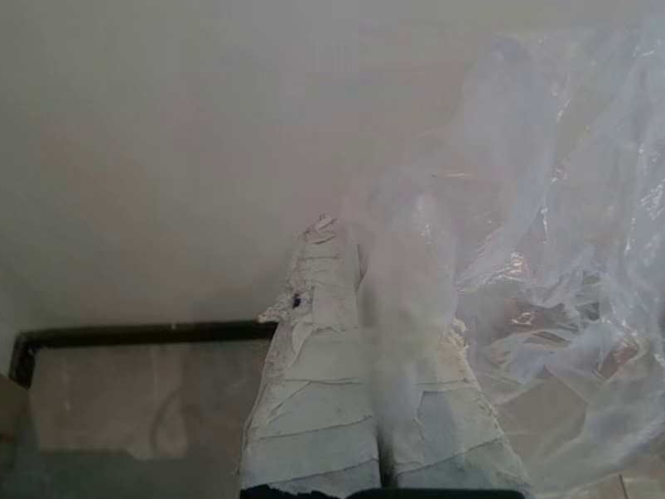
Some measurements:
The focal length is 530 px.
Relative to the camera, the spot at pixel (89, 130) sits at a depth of 44.6 centimeters.
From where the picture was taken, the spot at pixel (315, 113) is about 44.5 centimeters away.
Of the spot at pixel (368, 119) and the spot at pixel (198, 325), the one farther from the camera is the spot at pixel (198, 325).
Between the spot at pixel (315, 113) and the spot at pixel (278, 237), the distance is 19.7 centimeters.
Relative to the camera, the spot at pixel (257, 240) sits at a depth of 61.3 centimeters.
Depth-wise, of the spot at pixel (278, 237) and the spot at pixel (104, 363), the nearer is the spot at pixel (278, 237).
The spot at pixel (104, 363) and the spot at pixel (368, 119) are 58.5 centimeters apart.
